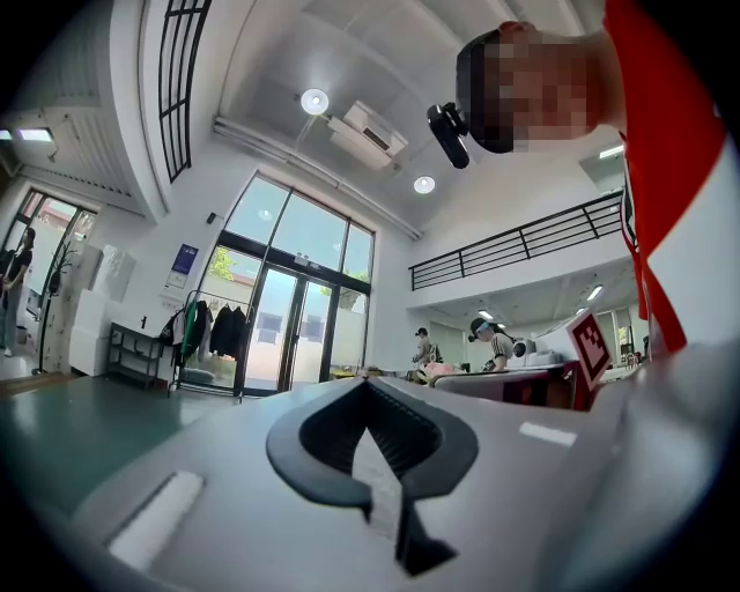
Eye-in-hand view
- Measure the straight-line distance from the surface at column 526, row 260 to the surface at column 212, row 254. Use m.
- 5.91m
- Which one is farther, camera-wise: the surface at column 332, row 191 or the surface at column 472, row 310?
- The surface at column 472, row 310
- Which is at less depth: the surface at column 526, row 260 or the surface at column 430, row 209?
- The surface at column 526, row 260
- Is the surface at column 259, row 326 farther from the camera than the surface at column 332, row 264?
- No
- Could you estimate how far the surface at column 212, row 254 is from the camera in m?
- 2.34m
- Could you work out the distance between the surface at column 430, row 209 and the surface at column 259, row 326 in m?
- 5.74m
